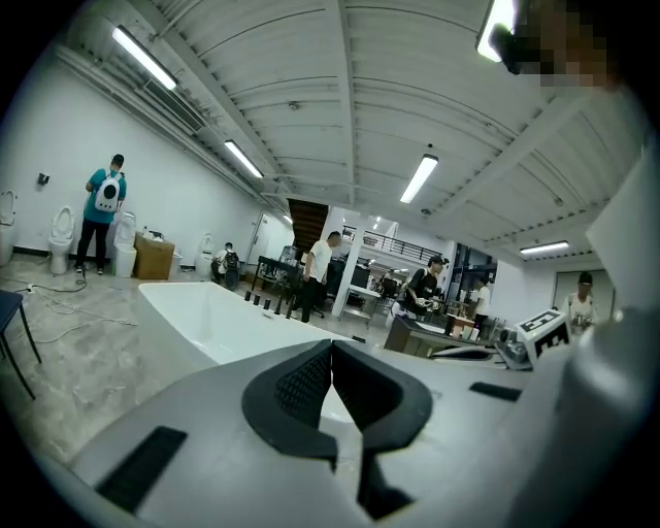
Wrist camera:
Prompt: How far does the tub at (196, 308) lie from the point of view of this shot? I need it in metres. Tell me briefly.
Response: Roughly 1.12 m from the viewpoint.

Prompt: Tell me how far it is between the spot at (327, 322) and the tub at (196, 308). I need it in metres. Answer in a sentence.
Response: That's roughly 2.38 m.

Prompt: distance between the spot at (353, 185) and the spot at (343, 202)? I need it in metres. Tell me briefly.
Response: 0.99 m

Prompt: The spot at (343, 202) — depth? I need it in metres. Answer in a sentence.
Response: It's roughly 3.80 m from the lens.

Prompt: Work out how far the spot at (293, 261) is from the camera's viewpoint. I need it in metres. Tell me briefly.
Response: Maybe 4.58 m.

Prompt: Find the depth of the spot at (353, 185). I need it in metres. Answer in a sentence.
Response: It's 2.82 m away.

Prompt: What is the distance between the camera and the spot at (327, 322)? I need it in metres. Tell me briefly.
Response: Somewhere near 3.05 m.

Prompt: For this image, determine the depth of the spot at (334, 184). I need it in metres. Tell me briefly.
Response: 3.42 m.

